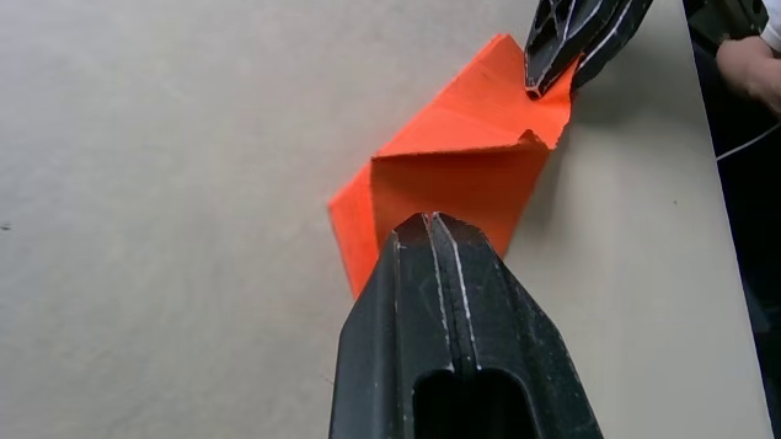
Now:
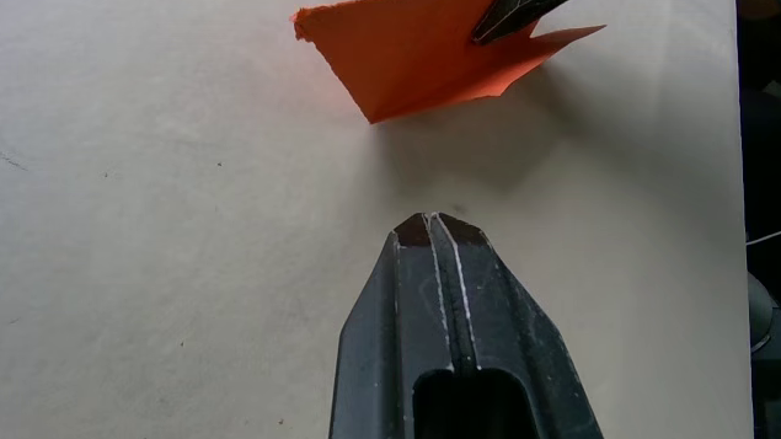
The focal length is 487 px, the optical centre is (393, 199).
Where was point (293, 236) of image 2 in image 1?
[144, 327]
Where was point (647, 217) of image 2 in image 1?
[628, 217]
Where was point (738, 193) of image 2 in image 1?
[717, 174]
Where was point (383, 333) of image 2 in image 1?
on the gripper
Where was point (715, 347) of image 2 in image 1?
[727, 379]
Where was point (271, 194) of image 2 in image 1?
[106, 262]
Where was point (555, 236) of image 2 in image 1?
[526, 262]
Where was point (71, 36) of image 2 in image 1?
out of view
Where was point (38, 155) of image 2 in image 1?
out of view
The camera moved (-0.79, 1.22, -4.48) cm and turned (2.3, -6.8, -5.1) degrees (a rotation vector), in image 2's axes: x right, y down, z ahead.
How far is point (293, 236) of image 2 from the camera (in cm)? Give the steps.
Match in image 1: (144, 327)
Lens distortion: small
Without the rotation = (144, 327) rotated by (-2.3, 6.8, 5.1) degrees = (200, 322)
Shift in x = 200 − 293 = -93 px
Pixels from centre = 200 − 393 = -193 px
Depth = (focal length × move right − pixels from centre × move ahead) / shift = (487 × (-0.79) − (-193) × (-4.48)) / (-93) = (-384.73 − 864.64) / (-93) = -1249.37 / (-93) = 13.4 cm
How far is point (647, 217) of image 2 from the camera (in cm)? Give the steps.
Match in image 1: (628, 217)
Lens distortion: small
Without the rotation = (628, 217) rotated by (-2.3, 6.8, 5.1) degrees = (701, 264)
Shift in x = 701 − 647 = 54 px
Pixels from centre = 701 − 393 = 308 px
Depth = (focal length × move right − pixels from centre × move ahead) / shift = (487 × (-0.79) − 308 × (-4.48)) / 54 = (-384.73 − (-1379.84)) / 54 = 995.11 / 54 = 18.4 cm
